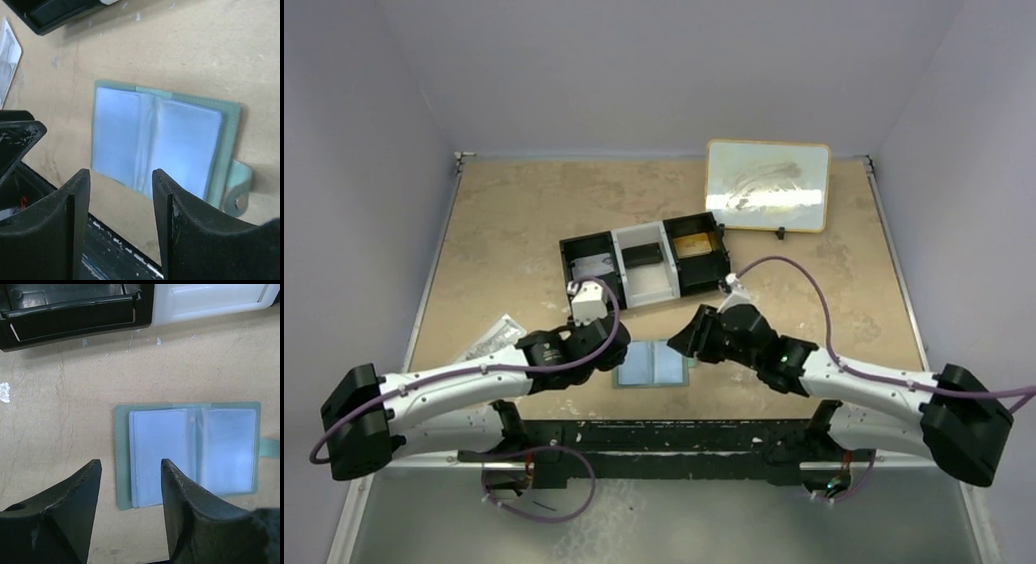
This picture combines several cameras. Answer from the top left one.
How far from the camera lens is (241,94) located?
185 millimetres

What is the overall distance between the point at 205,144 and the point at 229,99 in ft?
0.124

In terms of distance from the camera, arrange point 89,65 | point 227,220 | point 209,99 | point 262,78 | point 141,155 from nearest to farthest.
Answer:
1. point 227,220
2. point 262,78
3. point 209,99
4. point 141,155
5. point 89,65

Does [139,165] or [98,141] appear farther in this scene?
[98,141]

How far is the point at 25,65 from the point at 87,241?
0.282 meters

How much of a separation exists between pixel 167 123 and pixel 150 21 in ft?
0.299

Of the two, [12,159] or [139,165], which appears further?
[139,165]

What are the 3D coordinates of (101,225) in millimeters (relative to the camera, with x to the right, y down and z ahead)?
(-48, 105, 313)

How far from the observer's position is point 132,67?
0.817 feet

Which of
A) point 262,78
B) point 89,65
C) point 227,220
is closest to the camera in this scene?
point 227,220

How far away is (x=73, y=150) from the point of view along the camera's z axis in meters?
0.334

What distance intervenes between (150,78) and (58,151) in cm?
19.1

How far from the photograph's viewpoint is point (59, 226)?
75 millimetres

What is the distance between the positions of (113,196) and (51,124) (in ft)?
0.488

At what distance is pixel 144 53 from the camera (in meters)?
0.237

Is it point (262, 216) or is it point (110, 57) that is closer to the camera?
point (262, 216)

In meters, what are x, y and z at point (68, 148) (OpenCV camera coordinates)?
(-0.098, 0.012, 0.343)

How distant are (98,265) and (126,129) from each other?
0.183m

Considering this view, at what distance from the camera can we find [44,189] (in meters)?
0.393

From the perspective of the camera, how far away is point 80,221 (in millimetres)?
109

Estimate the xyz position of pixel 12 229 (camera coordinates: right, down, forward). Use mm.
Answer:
(-33, 23, 63)

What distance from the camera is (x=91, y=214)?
32.4cm

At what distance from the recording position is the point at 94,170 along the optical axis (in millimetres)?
310
